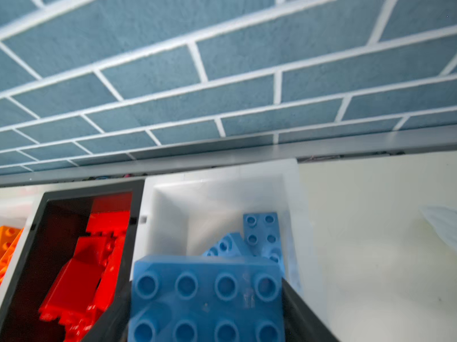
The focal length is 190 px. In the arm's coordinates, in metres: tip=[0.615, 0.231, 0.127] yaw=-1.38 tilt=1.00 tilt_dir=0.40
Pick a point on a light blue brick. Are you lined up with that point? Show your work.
Light blue brick: pixel (206, 296)
Going straight down, the gripper lands at: (202, 286)
Offset right in the picture ≈ 0.010 m
Offset up in the picture ≈ -0.003 m
Picture right, in the arm's axes = (cos(yaw), sin(yaw)) = (cos(-1.38), sin(-1.38)) = (0.190, -0.982)
Picture up, in the arm's axes = (-sin(yaw), cos(yaw)) = (0.982, 0.190)
Move = offset right × picture right + offset up × picture up = 0.010 × (0.190, -0.982) + (-0.003) × (0.982, 0.190) = (-0.001, -0.010) m
New position = tip + move = (0.615, 0.231) + (-0.001, -0.010) = (0.614, 0.221) m
Length of the move = √((-0.001)² + (-0.010)²) = 0.010 m
Lined up (within 0.02 m)? 0.010 < 0.02, so yes
